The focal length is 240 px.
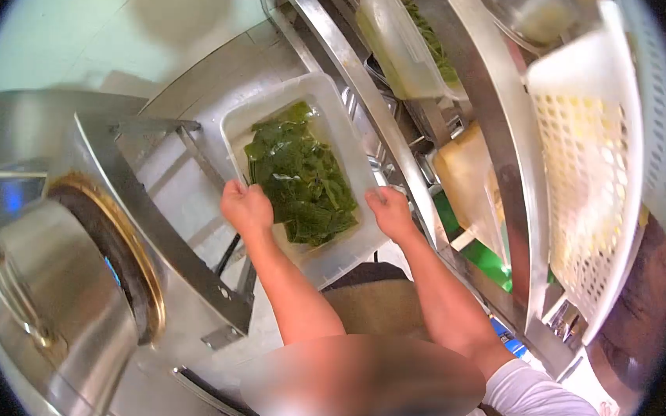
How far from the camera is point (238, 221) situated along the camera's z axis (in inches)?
13.59

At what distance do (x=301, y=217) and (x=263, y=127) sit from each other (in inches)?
8.92

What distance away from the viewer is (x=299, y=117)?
0.501 metres

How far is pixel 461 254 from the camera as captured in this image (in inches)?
20.63

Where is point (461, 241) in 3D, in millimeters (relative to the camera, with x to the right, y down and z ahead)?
(310, 82, 520)

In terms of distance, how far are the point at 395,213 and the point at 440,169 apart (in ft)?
0.469

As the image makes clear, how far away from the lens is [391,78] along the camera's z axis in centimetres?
37.8

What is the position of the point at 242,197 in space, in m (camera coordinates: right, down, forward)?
(-0.140, -0.015, 0.357)

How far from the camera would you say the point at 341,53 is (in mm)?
375

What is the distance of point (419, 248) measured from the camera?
14.98 inches

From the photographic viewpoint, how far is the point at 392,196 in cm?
42.7

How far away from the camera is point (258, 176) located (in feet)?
1.726

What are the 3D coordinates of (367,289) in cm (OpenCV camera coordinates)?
(7.9, 18.8, 53.5)

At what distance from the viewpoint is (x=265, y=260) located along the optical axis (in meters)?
0.333
